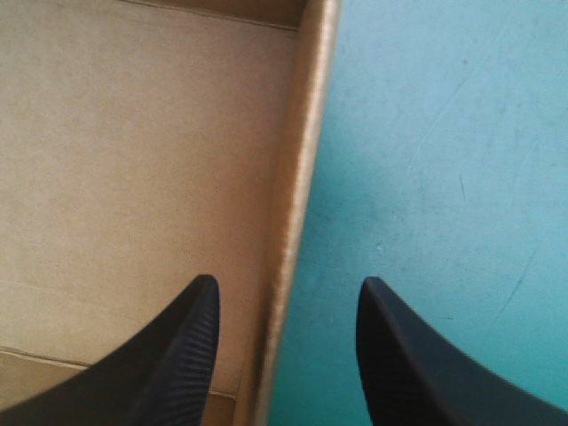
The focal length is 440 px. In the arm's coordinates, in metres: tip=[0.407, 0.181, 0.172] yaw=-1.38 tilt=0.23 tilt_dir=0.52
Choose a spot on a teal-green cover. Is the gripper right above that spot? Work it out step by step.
Teal-green cover: at (438, 197)
Where the gripper would land: (299, 236)
Offset right in the image ≈ 0.062 m
Offset up in the image ≈ 0.021 m
Image right, in the arm's axes = (cos(yaw), sin(yaw)) = (cos(-1.38), sin(-1.38)) = (0.190, -0.982)
Image up, in the arm's axes = (-sin(yaw), cos(yaw)) = (0.982, 0.190)
Move = offset right × image right + offset up × image up = 0.062 × (0.190, -0.982) + 0.021 × (0.982, 0.190) = (0.032, -0.057) m
Goal = tip + move = (0.407, 0.181) + (0.032, -0.057) = (0.439, 0.124) m
Distance to move = √(0.032² + (-0.057)²) = 0.065 m
Lined up (within 0.02 m)? 0.065 ≥ 0.02, so no
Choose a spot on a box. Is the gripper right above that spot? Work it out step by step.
Box: at (161, 120)
Where the gripper would land: (299, 236)
Offset right in the image ≈ -0.063 m
Offset up in the image ≈ 0.052 m
Image right, in the arm's axes = (cos(yaw), sin(yaw)) = (cos(-1.38), sin(-1.38)) = (0.190, -0.982)
Image up, in the arm's axes = (-sin(yaw), cos(yaw)) = (0.982, 0.190)
Move = offset right × image right + offset up × image up = -0.063 × (0.190, -0.982) + 0.052 × (0.982, 0.190) = (0.039, 0.072) m
Goal = tip + move = (0.407, 0.181) + (0.039, 0.072) = (0.446, 0.253) m
Distance to move = √(0.039² + 0.072²) = 0.082 m
Lined up (within 0.02 m)? 0.082 ≥ 0.02, so no
